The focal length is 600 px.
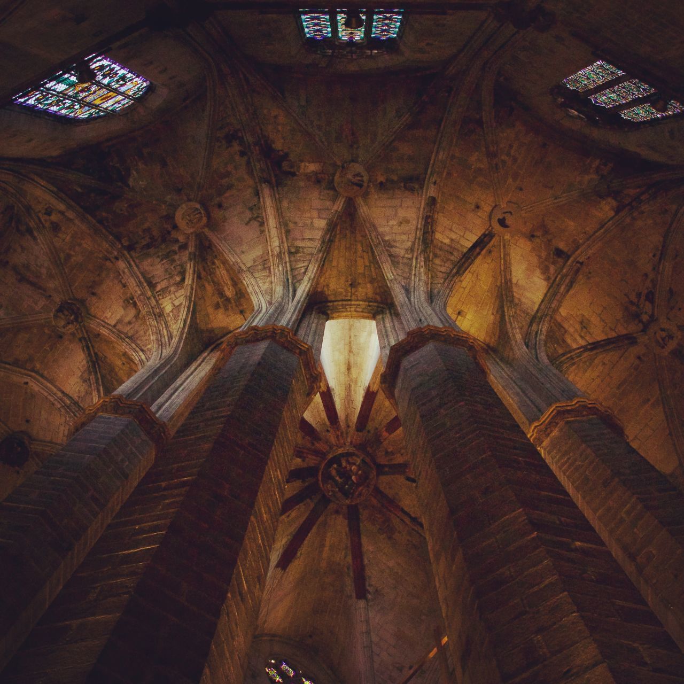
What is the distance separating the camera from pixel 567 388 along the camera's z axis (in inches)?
306

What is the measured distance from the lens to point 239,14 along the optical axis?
10.1 m

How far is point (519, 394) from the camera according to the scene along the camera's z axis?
26.6 ft

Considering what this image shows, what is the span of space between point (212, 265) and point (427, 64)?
5350mm

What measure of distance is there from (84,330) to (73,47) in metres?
5.75

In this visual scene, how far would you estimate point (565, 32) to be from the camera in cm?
913

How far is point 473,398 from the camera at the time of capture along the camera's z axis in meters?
5.68

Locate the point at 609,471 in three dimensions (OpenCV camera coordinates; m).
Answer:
(2.48, 1.20, 5.56)

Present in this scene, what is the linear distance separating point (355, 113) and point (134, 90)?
158 inches

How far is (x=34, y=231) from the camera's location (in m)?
11.2

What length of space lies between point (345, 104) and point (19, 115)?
18.3ft

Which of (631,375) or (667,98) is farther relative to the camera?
(631,375)

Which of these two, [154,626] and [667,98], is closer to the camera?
[154,626]

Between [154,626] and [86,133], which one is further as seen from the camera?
[86,133]

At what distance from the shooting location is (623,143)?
34.3 ft

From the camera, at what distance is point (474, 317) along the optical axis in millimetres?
10938

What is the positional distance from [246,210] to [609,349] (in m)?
7.21

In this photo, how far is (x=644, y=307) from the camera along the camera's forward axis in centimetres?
1108

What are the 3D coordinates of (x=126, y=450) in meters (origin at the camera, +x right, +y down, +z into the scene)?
(-2.37, 1.19, 6.61)

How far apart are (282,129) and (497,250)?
4.59 metres

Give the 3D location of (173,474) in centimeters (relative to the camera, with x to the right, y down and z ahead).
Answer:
(-122, 96, 437)

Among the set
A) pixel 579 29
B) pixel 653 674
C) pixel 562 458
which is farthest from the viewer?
pixel 579 29

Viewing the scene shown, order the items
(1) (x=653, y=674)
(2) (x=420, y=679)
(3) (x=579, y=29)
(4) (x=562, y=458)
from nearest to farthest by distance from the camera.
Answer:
1. (1) (x=653, y=674)
2. (4) (x=562, y=458)
3. (3) (x=579, y=29)
4. (2) (x=420, y=679)
